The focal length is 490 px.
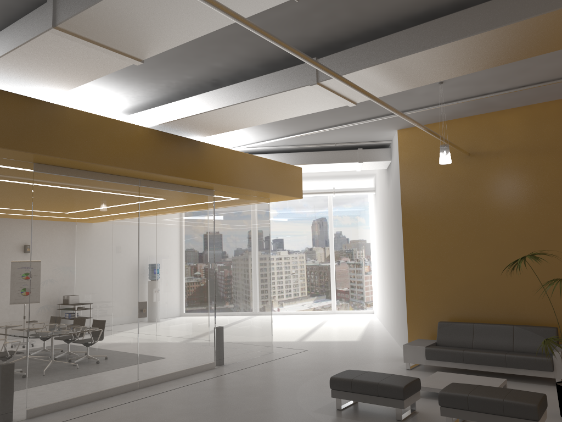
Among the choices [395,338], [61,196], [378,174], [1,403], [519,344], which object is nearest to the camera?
[1,403]

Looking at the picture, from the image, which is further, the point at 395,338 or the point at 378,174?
the point at 378,174

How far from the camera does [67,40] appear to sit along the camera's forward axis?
15.8ft

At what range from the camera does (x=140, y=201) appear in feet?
25.7

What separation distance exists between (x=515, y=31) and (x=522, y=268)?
4882mm

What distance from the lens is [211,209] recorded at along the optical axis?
9.14 m

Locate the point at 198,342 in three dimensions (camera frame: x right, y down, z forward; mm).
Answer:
(-1452, 2326, 8613)

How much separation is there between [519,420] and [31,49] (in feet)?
20.5

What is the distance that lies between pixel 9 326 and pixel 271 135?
19.5ft

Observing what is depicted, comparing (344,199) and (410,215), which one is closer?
(410,215)

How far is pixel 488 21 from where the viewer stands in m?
4.72

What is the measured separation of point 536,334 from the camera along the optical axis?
7.79 meters

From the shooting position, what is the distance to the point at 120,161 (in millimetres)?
6994

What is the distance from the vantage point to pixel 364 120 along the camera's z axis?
908 cm

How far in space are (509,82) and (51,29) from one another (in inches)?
247

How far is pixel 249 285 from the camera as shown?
986cm

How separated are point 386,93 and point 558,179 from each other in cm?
386

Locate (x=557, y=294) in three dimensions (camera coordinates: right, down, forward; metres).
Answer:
(4.55, 1.38, 8.01)

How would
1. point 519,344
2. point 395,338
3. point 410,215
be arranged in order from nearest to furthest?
point 519,344 < point 410,215 < point 395,338

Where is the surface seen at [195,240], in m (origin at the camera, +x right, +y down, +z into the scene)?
(-1.54, 0.54, 8.74)

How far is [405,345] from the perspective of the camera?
8.40m

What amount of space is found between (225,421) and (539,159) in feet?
21.7

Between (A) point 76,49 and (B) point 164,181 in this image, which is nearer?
(A) point 76,49
